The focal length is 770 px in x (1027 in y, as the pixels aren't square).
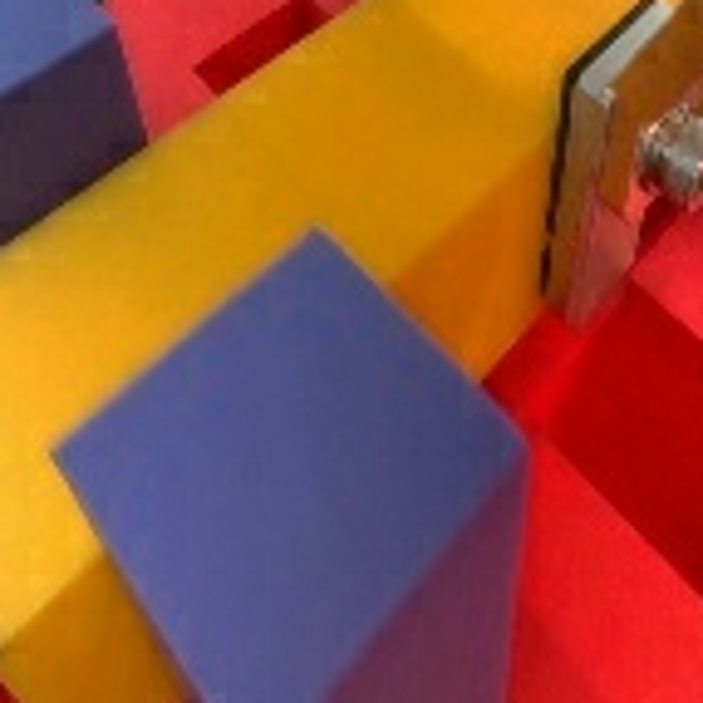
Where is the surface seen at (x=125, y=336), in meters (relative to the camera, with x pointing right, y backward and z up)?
(-0.026, -0.092, 0.001)

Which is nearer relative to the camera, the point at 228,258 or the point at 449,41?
the point at 228,258

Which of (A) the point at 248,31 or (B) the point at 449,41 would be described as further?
(A) the point at 248,31

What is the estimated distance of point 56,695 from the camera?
0.084 m

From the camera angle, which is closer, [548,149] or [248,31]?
[548,149]

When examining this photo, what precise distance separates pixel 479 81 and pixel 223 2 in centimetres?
10.6

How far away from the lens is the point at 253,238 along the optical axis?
0.100 meters

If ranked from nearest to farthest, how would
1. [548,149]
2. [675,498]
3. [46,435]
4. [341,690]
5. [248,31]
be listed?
[341,690], [46,435], [548,149], [675,498], [248,31]

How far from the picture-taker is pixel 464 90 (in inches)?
4.45

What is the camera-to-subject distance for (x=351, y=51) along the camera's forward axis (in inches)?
4.67

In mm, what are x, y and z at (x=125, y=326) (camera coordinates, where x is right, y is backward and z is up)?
(-26, -93, 2)

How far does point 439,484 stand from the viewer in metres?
0.058

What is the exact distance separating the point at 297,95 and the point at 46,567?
0.060 metres

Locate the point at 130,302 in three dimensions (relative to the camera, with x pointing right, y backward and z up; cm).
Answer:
(-2.6, -9.5, 0.4)

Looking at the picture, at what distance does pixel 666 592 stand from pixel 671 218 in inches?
2.85

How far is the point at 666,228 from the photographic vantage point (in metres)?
0.164

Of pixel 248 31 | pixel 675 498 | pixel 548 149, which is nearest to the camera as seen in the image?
pixel 548 149

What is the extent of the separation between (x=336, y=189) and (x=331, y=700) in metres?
0.061

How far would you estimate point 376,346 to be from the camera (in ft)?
0.214

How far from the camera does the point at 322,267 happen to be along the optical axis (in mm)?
70

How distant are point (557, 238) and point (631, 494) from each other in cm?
7.3

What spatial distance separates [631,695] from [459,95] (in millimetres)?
72

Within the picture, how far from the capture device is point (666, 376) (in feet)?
0.496
